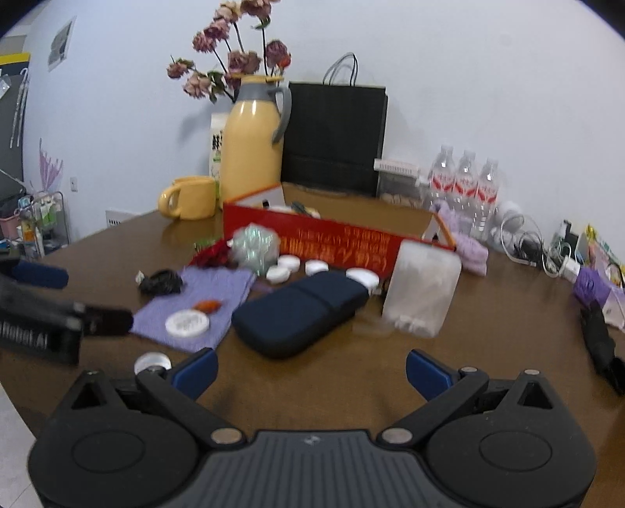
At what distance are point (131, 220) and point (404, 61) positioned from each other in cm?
76.9

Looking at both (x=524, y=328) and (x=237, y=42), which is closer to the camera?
(x=524, y=328)

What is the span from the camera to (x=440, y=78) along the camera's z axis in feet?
1.840

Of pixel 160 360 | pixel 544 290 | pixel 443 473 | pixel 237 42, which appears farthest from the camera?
pixel 237 42

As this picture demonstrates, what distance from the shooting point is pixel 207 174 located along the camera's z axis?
894 millimetres

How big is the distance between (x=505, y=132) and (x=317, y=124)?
49.7cm

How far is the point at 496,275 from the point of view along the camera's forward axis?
18.52 inches

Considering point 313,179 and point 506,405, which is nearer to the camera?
point 506,405

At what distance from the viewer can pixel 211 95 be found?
1.970ft

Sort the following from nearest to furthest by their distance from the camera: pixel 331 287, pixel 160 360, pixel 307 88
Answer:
pixel 160 360
pixel 331 287
pixel 307 88

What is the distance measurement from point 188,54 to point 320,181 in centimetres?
71.8

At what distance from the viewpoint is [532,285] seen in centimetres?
45.4

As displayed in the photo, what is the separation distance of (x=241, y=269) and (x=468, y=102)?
27.45 inches

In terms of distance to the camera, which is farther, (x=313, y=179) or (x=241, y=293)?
(x=313, y=179)

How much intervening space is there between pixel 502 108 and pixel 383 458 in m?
0.838

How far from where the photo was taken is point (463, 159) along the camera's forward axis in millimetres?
622

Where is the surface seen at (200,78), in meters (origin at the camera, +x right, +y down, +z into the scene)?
(-0.275, -0.500, 0.546)

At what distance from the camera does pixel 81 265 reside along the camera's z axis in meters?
0.330

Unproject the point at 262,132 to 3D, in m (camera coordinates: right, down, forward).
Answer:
(-0.102, -0.306, 0.532)

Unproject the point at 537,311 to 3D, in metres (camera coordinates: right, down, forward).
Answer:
(0.355, 0.047, 0.357)

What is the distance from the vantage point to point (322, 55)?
0.626 m

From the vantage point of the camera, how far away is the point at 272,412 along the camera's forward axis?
0.185 meters

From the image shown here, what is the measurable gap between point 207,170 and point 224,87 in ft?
1.033
